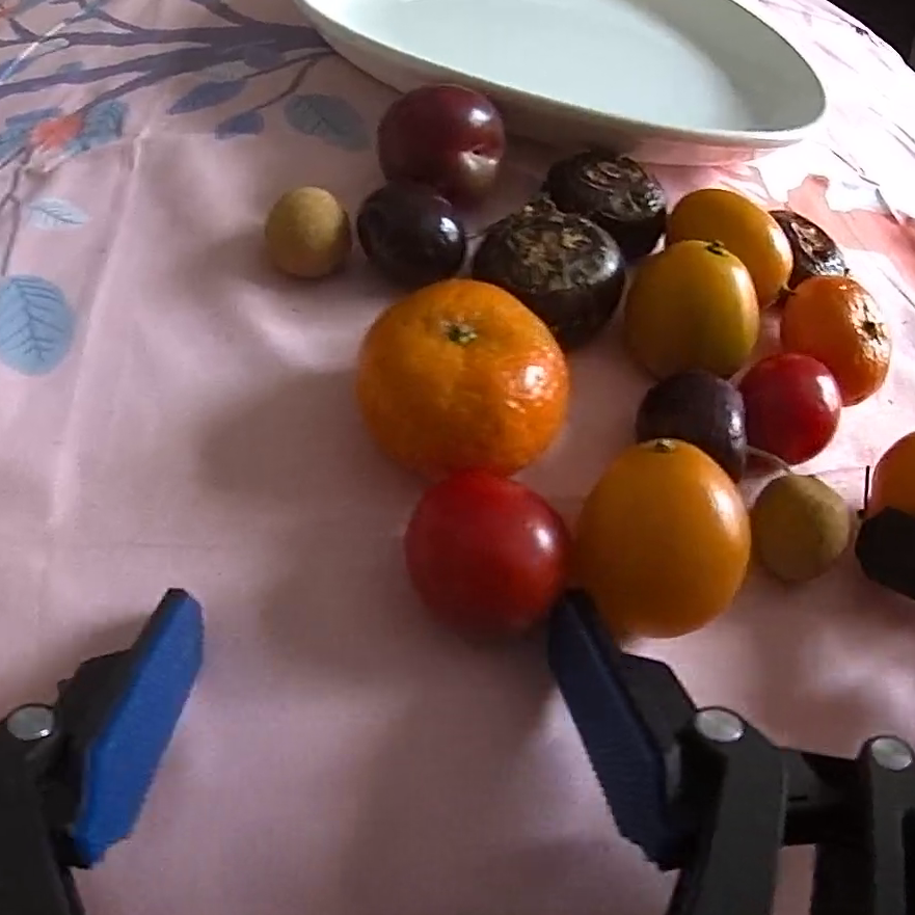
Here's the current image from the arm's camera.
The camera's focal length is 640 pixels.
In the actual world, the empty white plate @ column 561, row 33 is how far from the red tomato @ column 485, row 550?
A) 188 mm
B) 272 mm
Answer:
B
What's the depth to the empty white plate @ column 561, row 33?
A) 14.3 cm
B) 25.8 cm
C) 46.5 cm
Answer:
B
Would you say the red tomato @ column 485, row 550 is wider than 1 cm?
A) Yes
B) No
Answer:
A
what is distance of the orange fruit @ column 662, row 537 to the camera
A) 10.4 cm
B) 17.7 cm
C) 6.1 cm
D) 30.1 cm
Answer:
A
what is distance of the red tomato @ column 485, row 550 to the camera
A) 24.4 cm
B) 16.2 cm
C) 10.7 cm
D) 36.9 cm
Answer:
C
